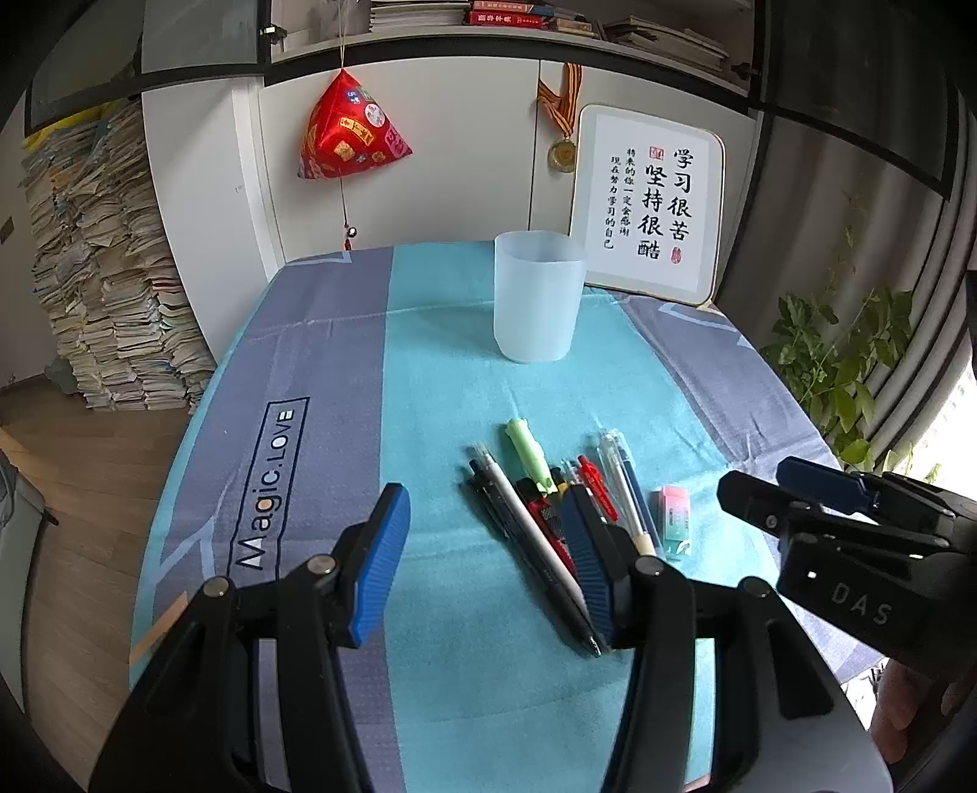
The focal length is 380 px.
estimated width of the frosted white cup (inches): 2.7
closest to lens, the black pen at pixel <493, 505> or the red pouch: black pen
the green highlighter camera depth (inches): 9.1
